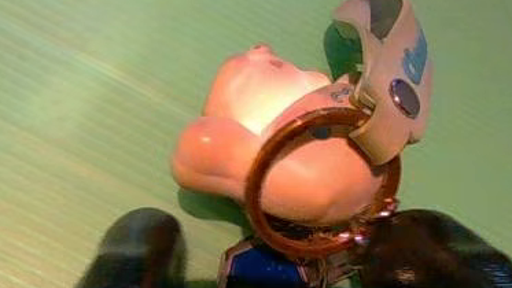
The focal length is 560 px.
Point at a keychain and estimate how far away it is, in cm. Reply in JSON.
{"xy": [288, 141], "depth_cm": 9.4}
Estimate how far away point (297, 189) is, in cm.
9.4
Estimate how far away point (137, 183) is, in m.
0.109
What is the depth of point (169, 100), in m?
0.118
